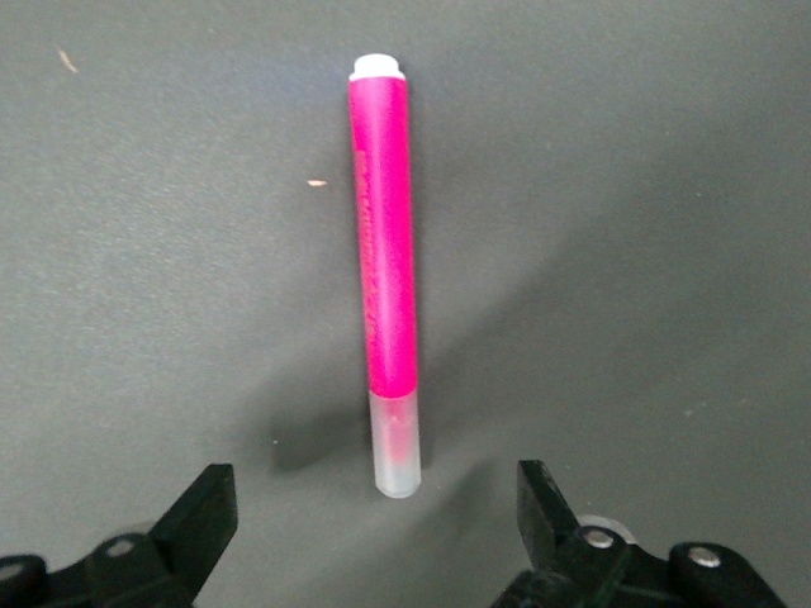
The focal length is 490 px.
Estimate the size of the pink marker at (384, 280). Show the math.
True span ≈ 14.0 cm
Edges: (376, 54), (392, 496)
Span in the image = √((392 - 376)² + (496 - 54)²) = 442 px
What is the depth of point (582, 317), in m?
0.168
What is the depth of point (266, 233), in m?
0.153
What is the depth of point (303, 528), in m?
0.178
